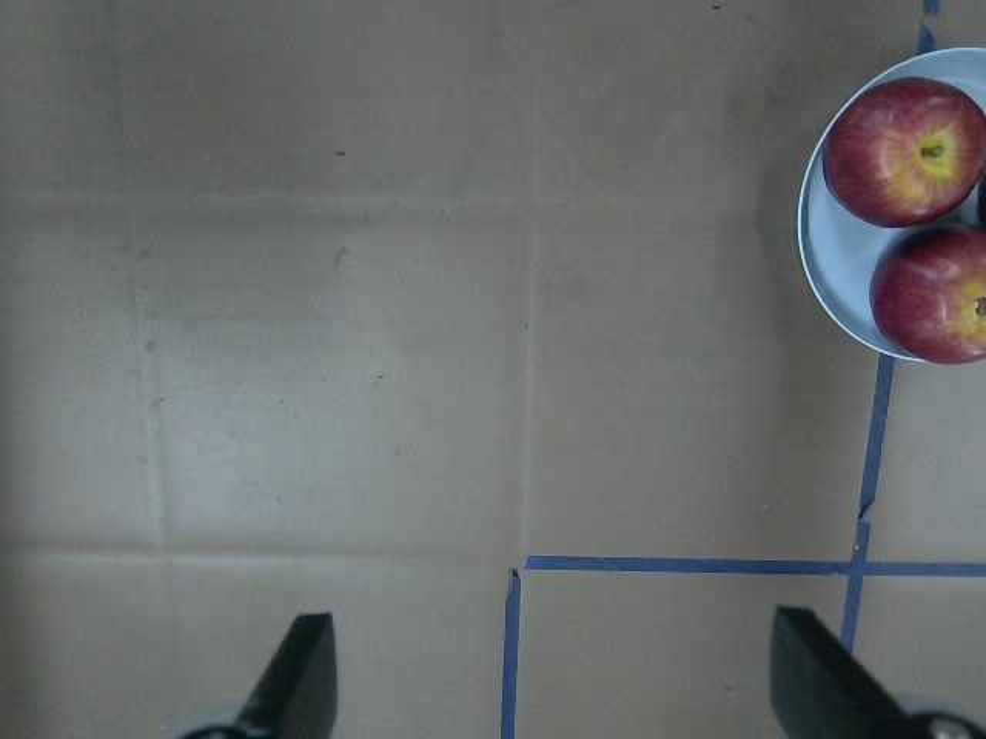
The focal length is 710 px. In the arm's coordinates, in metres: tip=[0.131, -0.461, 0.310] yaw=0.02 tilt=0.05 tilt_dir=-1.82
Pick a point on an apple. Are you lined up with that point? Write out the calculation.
Apple: pixel (905, 150)
Where the gripper would land: (523, 390)
Offset right in the picture: about 0.198 m
Offset up in the picture: about 0.137 m
Picture right, in the arm's axes = (cos(yaw), sin(yaw)) = (cos(0.02), sin(0.02)) = (1.000, 0.020)
Picture up, in the arm's axes = (-sin(yaw), cos(yaw)) = (-0.020, 1.000)
Move = offset right * picture right + offset up * picture up = 0.198 * (1.000, 0.020) + 0.137 * (-0.020, 1.000) = (0.195, 0.141) m
New position = tip + move = (0.131, -0.461) + (0.195, 0.141) = (0.326, -0.320) m
Distance to move = sqrt(0.195^2 + 0.141^2) = 0.241 m
Lined up (within 0.02 m)? 0.241 >= 0.02, so no
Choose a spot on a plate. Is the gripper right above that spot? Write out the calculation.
Plate: pixel (843, 247)
Where the gripper would land: (523, 390)
Offset right in the picture: about 0.198 m
Offset up in the picture: about 0.089 m
Picture right, in the arm's axes = (cos(yaw), sin(yaw)) = (cos(0.02), sin(0.02)) = (1.000, 0.020)
Picture up, in the arm's axes = (-sin(yaw), cos(yaw)) = (-0.020, 1.000)
Move = offset right * picture right + offset up * picture up = 0.198 * (1.000, 0.020) + 0.089 * (-0.020, 1.000) = (0.196, 0.093) m
New position = tip + move = (0.131, -0.461) + (0.196, 0.093) = (0.327, -0.368) m
Distance to move = sqrt(0.196^2 + 0.093^2) = 0.217 m
Lined up (within 0.02 m)? 0.217 >= 0.02, so no
